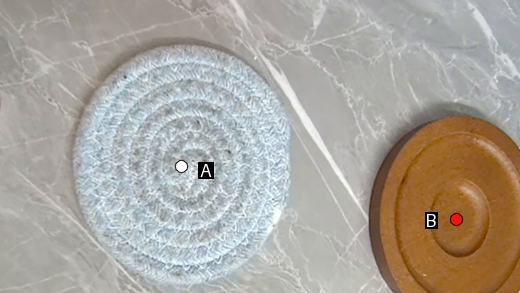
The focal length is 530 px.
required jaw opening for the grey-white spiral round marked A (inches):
4.1
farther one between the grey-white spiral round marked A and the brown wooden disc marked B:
brown wooden disc
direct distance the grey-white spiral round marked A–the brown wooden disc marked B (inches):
6.3
